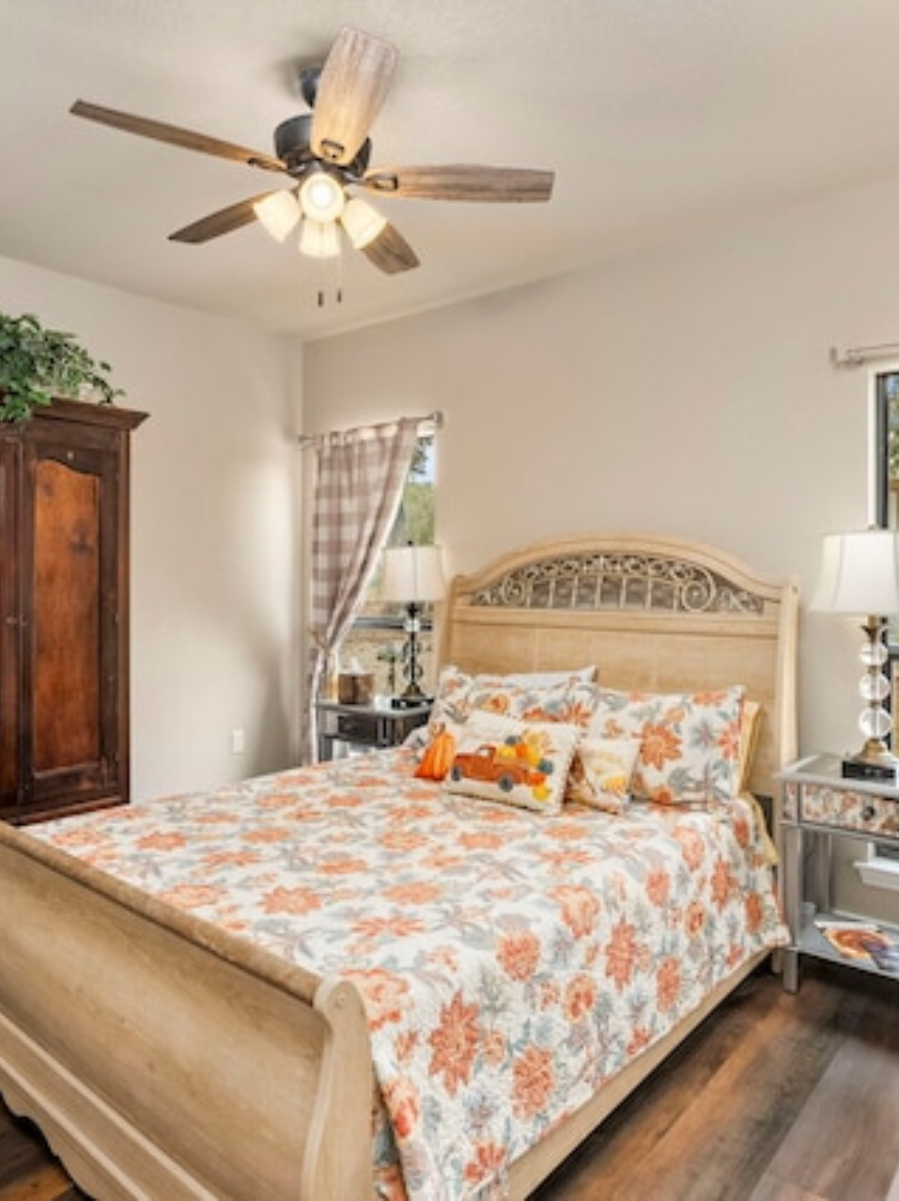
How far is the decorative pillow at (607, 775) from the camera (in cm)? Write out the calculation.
Edge pixels: (610, 736), (596, 809)
True size ≈ 25.5 cm
Size in the image = √((610 − 596)² + (809 − 736)²) = 74 px
Focal length ≈ 880 px
Depth = focal length × true size ÷ size in the image = 880 × 25.5 ÷ 74 = 303.2 cm
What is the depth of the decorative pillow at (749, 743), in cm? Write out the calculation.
Edge pixels: (755, 700), (738, 787)
True size ≈ 32.1 cm
Size in the image = √((755 − 738)² + (787 − 700)²) = 89 px
Depth = focal length × true size ÷ size in the image = 880 × 32.1 ÷ 89 = 317.4 cm
